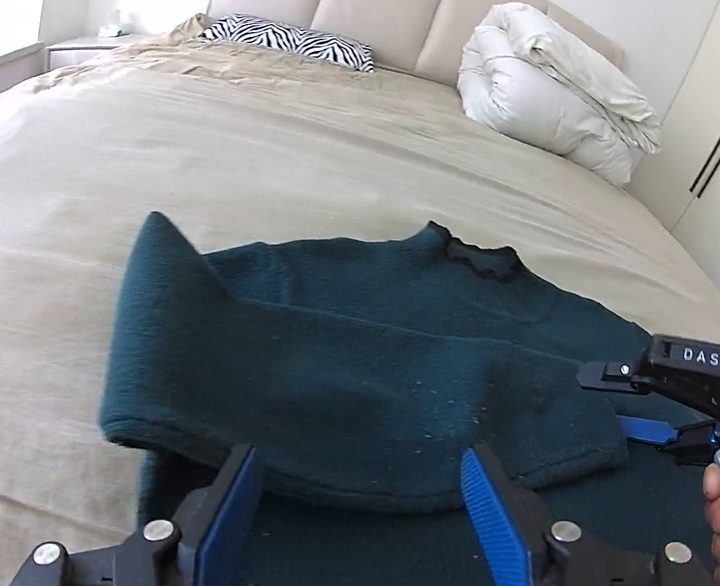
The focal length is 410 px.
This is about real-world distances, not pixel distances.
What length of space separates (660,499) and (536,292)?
0.237 metres

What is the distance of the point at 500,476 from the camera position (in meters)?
0.089

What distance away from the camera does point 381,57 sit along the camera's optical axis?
5.008ft

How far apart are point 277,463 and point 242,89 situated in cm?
75.5

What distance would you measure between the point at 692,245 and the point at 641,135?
2.900 feet

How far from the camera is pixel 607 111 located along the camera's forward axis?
1.054 meters

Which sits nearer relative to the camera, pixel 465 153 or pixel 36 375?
pixel 36 375

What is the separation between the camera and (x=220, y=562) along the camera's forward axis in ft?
0.220

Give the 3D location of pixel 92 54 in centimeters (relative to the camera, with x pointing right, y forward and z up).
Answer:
(-110.0, 122.3, 103.6)

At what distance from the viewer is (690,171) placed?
5.133 feet

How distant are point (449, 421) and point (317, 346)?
0.088 m

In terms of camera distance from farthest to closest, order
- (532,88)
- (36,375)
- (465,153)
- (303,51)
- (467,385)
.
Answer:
(303,51)
(532,88)
(465,153)
(467,385)
(36,375)

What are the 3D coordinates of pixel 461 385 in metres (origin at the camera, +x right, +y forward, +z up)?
(0.063, 0.244, -0.056)

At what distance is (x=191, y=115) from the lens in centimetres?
52.6

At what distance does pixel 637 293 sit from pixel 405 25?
1472 millimetres

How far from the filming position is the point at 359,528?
165 mm

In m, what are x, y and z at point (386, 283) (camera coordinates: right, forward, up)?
(0.020, 0.312, 0.007)

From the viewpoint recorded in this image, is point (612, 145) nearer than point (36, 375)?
No

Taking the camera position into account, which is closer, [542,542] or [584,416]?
[542,542]

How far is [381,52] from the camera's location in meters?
1.515

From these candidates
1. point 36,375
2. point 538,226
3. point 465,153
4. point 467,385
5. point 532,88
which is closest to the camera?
point 36,375

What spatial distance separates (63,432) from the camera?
0.150 m

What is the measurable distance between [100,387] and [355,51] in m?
1.493
